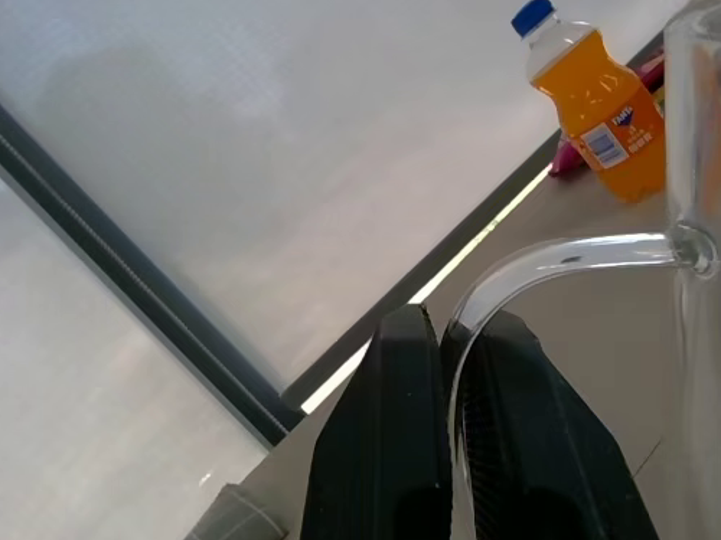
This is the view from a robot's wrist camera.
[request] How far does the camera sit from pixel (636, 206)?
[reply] about 0.392 meters
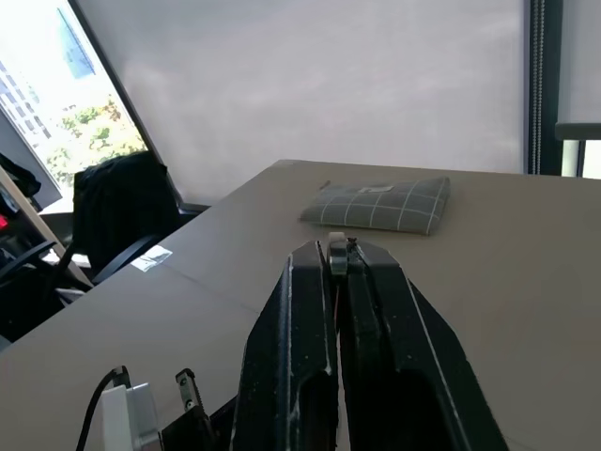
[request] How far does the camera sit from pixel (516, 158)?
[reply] about 0.738 meters
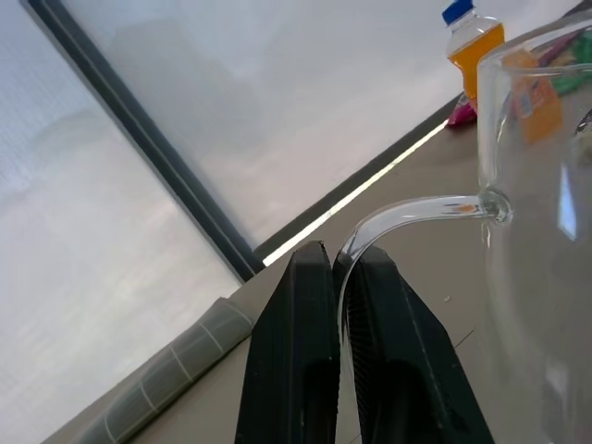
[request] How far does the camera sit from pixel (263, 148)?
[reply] about 0.752 meters
